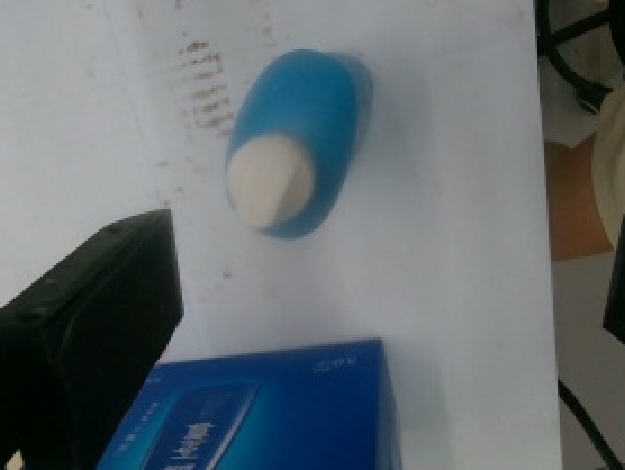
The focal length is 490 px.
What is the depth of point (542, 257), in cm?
38.3
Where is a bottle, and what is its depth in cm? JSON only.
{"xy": [297, 156], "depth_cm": 18.6}
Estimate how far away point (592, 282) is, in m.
1.069
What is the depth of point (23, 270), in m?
0.417
